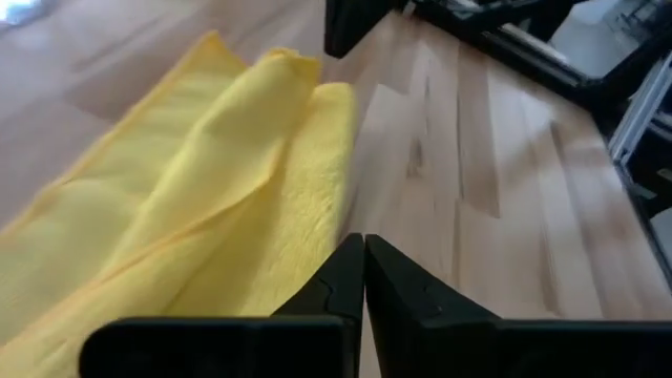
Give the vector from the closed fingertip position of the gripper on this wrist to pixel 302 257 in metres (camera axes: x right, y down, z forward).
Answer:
(-0.028, 0.015, 0.066)

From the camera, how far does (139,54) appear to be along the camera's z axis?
0.753 ft

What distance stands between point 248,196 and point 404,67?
0.249m

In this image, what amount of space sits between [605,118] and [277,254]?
0.516 metres

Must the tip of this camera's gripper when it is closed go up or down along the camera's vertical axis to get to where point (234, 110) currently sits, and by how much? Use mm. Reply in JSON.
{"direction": "up", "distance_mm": 68}

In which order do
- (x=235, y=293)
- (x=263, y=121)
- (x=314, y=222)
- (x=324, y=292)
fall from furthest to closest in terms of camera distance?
(x=263, y=121) → (x=314, y=222) → (x=235, y=293) → (x=324, y=292)

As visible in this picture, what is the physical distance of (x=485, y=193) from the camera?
0.284m

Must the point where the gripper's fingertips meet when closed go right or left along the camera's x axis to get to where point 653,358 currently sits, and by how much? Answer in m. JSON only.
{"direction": "right", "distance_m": 0.024}

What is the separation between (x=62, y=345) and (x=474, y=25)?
513 mm

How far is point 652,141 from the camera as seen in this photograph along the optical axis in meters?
0.483

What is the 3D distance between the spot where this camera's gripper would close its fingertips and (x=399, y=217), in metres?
0.127

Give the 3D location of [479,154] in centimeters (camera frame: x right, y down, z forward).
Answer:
(13.1, -3.4, 31.5)

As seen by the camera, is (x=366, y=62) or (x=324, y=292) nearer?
(x=324, y=292)

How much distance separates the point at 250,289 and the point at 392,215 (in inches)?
4.27

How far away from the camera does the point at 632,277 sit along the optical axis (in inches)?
11.50

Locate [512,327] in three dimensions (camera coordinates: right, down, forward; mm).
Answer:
(18, 14, 35)

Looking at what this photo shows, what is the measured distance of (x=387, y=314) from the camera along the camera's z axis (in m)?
0.074

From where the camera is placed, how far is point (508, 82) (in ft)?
1.451

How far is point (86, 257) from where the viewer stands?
0.488 ft

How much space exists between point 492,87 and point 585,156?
0.135 meters

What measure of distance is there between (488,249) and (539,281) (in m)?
0.044

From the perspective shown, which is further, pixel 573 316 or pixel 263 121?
pixel 573 316

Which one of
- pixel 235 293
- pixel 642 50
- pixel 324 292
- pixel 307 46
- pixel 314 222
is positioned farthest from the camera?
pixel 642 50

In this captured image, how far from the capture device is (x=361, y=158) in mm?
253

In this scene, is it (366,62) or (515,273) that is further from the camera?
(366,62)

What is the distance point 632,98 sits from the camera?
1.441 feet

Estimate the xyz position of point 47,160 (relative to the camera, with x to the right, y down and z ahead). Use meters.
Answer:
(-0.144, -0.016, 0.167)
